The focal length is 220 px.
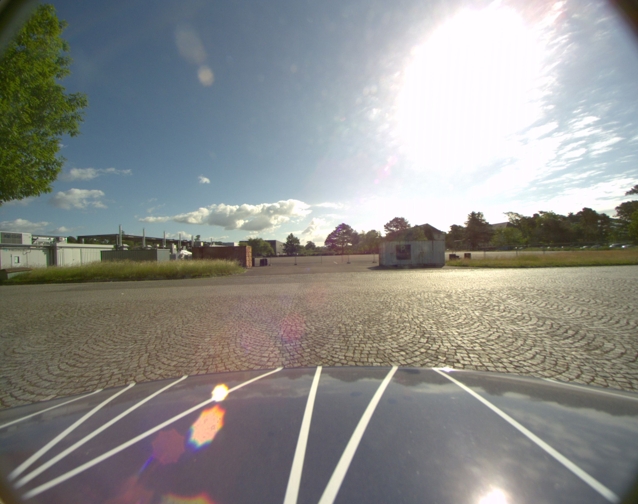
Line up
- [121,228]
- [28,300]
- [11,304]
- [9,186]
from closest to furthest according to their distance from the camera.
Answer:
[9,186]
[11,304]
[28,300]
[121,228]

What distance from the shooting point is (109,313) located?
23.0ft

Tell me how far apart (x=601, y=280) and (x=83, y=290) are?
26.4 meters

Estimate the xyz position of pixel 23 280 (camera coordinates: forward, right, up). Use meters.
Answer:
(17.36, -23.01, -2.00)

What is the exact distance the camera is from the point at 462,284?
1039 cm

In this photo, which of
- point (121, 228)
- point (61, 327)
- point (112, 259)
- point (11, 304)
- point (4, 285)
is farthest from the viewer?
point (121, 228)

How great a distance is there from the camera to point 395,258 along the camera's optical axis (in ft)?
73.7

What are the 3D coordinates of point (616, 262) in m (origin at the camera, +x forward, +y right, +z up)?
(19.11, 25.26, -0.67)

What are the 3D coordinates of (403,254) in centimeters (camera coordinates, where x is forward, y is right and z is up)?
(2241, 832, 4)

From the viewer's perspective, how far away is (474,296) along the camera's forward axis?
25.7 ft

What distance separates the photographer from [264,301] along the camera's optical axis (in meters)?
8.09

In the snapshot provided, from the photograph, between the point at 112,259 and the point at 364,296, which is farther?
the point at 112,259

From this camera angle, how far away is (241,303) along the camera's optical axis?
781 cm

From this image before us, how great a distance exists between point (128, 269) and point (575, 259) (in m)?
39.6

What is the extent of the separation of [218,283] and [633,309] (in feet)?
52.1

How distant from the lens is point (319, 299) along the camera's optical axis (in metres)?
8.02

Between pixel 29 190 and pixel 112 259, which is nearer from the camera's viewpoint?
pixel 29 190

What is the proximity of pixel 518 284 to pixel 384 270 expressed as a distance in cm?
1052

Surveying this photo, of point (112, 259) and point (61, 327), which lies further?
point (112, 259)

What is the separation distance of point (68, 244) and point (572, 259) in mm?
66847

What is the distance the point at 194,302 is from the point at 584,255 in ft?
113

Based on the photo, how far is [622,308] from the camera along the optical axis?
566 cm

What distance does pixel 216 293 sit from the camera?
32.3 feet
